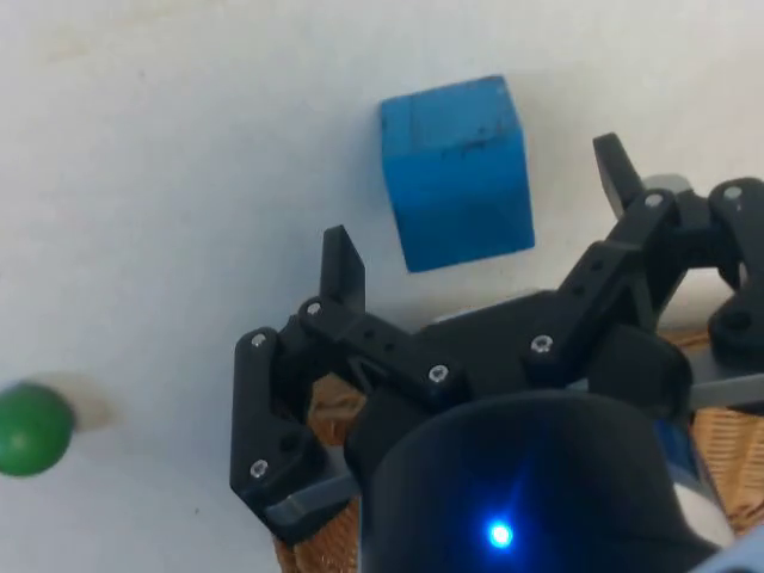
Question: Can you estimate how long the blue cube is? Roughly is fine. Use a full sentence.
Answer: From one end to the other, the blue cube is roughly 0.07 m.

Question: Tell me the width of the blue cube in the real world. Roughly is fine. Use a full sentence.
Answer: The blue cube is approximately 0.05 m in width.

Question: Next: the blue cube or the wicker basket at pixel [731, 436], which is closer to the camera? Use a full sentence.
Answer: Of the blue cube and the wicker basket at pixel [731, 436], nearest the camera position is the blue cube.

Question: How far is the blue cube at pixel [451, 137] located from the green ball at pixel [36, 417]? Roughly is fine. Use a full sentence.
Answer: Measured point to point, the blue cube at pixel [451, 137] and the green ball at pixel [36, 417] are 0.24 m apart.

